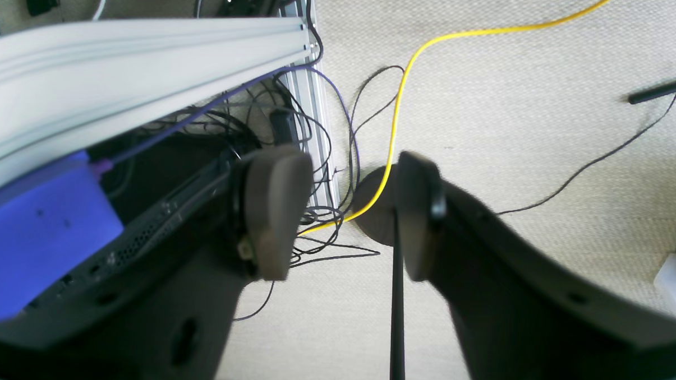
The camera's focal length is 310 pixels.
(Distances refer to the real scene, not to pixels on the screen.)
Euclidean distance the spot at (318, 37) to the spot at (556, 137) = 18 inches
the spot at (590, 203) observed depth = 24 inches
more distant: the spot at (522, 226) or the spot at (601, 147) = the spot at (522, 226)
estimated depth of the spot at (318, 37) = 21 inches
